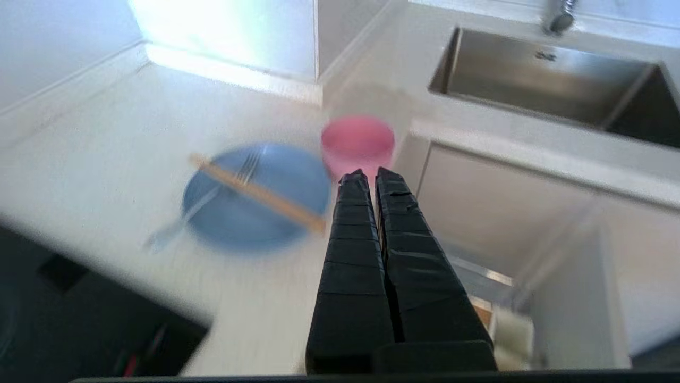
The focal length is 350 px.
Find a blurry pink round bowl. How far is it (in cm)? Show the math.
Position in the image: (357, 141)
Edges: (320, 143), (392, 154)
Apparent span = √((392 - 320)² + (154 - 143)²) = 73 px
Actual span ≈ 11.0 cm
Depth = focal length × actual span / apparent span = 350 × 11.0 / 73 = 52.7 cm
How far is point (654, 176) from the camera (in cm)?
56.0
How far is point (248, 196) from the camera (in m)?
0.503
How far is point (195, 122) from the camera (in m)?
0.628
